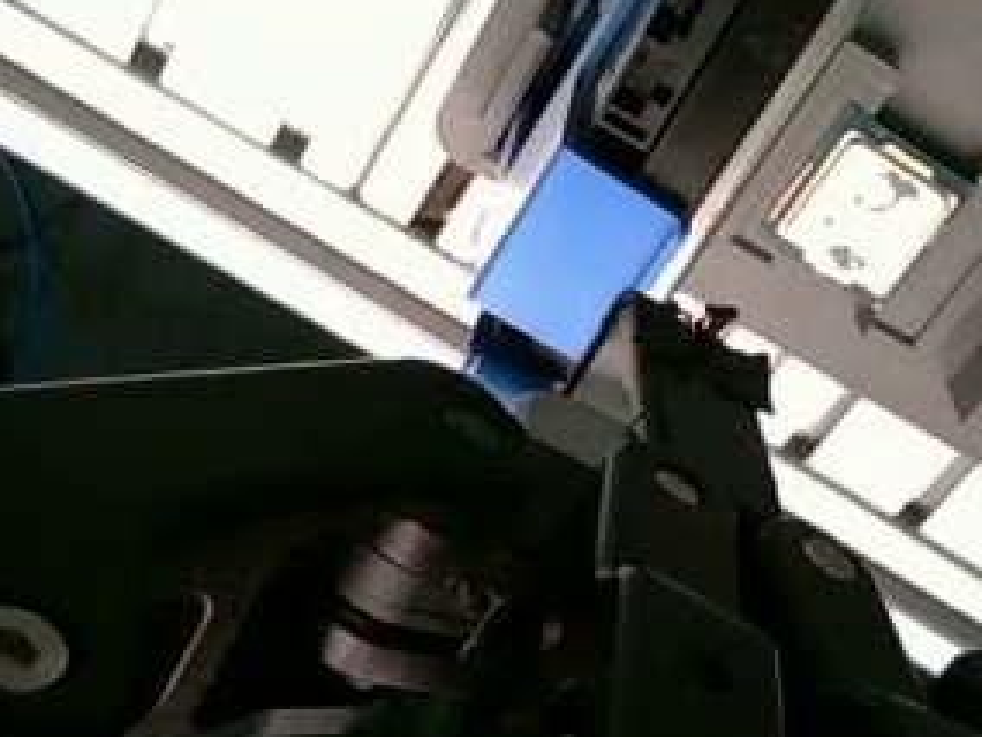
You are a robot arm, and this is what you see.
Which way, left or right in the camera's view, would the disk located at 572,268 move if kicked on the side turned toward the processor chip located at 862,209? left
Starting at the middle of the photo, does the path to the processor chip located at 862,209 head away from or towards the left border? away from
